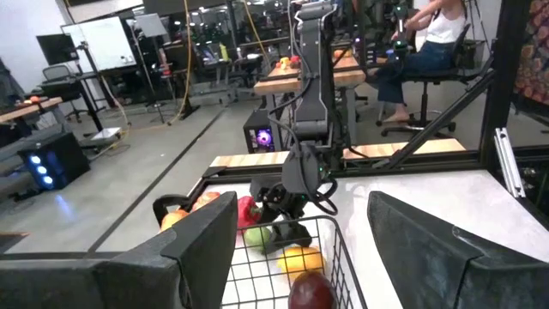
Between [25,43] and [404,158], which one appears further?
[25,43]

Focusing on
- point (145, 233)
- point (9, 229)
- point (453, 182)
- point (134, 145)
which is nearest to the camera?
point (453, 182)

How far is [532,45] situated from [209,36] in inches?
142.83

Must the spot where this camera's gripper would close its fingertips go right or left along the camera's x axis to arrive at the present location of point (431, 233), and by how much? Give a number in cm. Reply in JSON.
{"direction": "right", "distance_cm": 2.9}

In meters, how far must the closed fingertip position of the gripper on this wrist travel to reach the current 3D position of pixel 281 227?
0.36

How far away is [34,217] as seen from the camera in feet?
7.68

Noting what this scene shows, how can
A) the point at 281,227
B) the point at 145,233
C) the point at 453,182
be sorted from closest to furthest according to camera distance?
the point at 281,227
the point at 453,182
the point at 145,233

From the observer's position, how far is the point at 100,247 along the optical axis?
1.88 meters

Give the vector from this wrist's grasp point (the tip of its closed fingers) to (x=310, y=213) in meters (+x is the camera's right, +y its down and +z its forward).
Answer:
(0.062, 0.105, 0.505)

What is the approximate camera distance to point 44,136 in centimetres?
280.4

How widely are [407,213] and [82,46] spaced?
4.24 metres

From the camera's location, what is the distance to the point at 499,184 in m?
0.60

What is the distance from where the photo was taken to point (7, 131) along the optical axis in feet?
9.11

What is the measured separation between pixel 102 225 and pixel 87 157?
5.394 feet

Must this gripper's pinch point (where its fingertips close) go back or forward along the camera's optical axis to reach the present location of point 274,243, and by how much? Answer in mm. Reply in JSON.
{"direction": "forward", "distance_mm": 367}

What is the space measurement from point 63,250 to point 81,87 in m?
2.34

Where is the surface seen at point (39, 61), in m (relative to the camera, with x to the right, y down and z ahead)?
(-3.218, -1.293, 3.712)

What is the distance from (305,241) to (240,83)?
14.858 feet

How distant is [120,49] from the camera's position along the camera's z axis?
3.87m

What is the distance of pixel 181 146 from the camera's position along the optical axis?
3.27 meters

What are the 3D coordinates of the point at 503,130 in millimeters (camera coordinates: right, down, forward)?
(496, -59, 602)

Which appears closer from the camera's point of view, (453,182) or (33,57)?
(453,182)

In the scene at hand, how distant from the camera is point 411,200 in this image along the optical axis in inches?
23.61

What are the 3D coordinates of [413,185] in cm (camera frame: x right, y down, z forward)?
(31.8, 6.7, 64.4)

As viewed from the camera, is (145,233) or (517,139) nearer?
(145,233)

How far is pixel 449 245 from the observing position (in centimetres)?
6.4

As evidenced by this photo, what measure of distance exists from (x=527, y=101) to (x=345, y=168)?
2.88m
